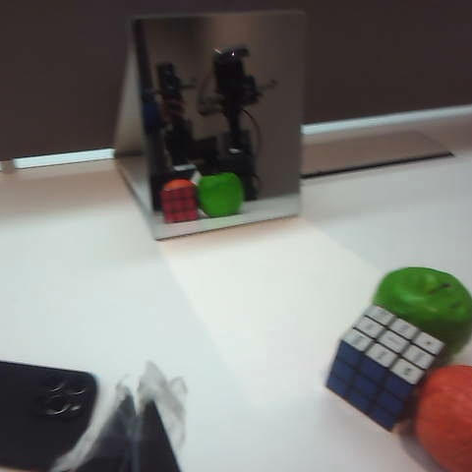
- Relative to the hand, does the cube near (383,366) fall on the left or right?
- Right.
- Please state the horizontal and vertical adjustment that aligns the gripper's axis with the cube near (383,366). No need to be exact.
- Right by 15 cm, down by 16 cm.
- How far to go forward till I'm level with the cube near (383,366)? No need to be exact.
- 17 cm.
